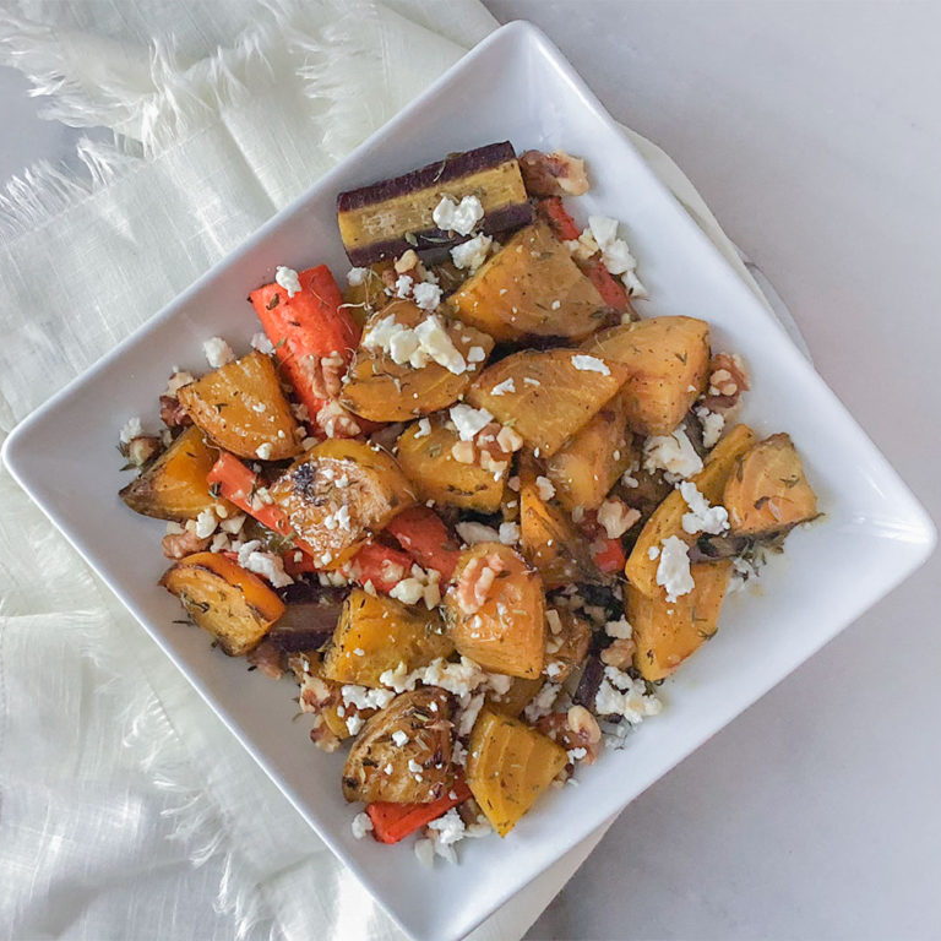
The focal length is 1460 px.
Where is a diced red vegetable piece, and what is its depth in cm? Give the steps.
Position in the image: (308, 333)
Edge pixels: (300, 272), (322, 435)
Size in pixels = sqrt((322 - 300)^2 + (435 - 272)^2) = 164 px
Physical size: about 4.6 cm
Distance = focal length * physical size / size in pixels = 1460 * 4.6 / 164 = 41.0 cm
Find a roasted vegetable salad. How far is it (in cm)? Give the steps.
Position in the image: (462, 493)
Edge pixels: (417, 849), (512, 147)
Size in pixels = sqrt((512 - 417)^2 + (849 - 147)^2) = 708 px
Physical size: about 19.6 cm
Distance = focal length * physical size / size in pixels = 1460 * 19.6 / 708 = 40.4 cm
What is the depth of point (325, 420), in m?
0.402
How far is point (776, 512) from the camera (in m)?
0.402
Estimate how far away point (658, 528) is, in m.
0.402
